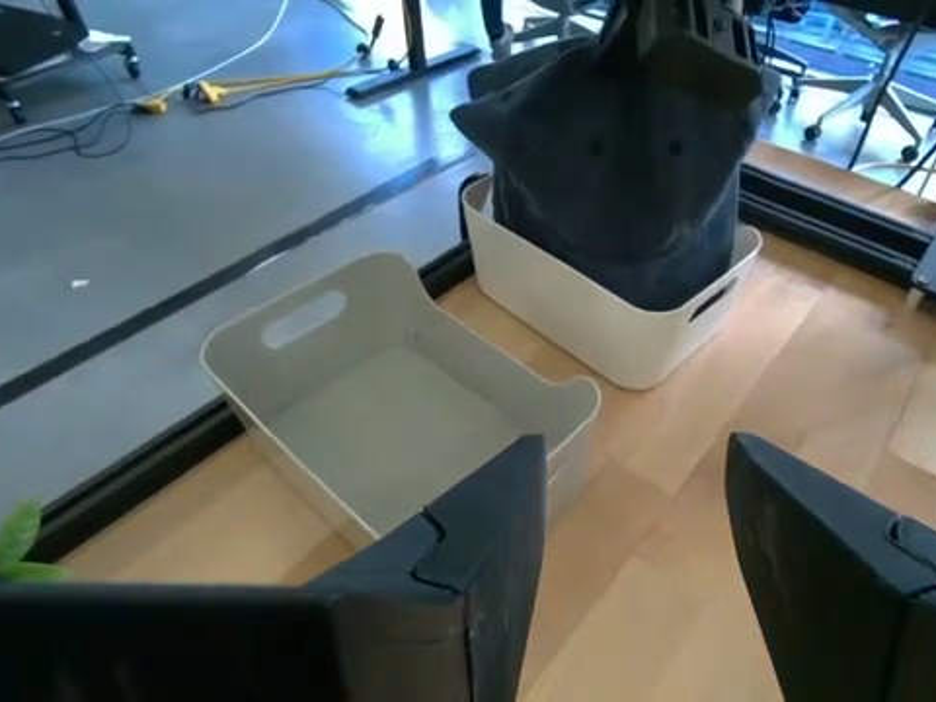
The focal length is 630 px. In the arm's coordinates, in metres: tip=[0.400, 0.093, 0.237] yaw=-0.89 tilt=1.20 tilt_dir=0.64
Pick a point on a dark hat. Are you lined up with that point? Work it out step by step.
Dark hat: at (615, 176)
Where the gripper would land if lowered straight down: below the image
Error right in the image ≈ 0.029 m
Error up in the image ≈ 0.287 m
Image right, in the arm's axes = (cos(yaw), sin(yaw)) = (cos(-0.89), sin(-0.89)) = (0.629, -0.777)
Image up, in the arm's axes = (-sin(yaw), cos(yaw)) = (0.777, 0.629)
Move = error right × image right + error up × image up = 0.029 × (0.629, -0.777) + 0.287 × (0.777, 0.629) = (0.241, 0.158) m
New position = tip + move = (0.400, 0.093) + (0.241, 0.158) = (0.641, 0.251) m
Distance to move = √(0.241² + 0.158²) = 0.288 m
Lined up (within 0.02 m)? 0.288 ≥ 0.02, so no
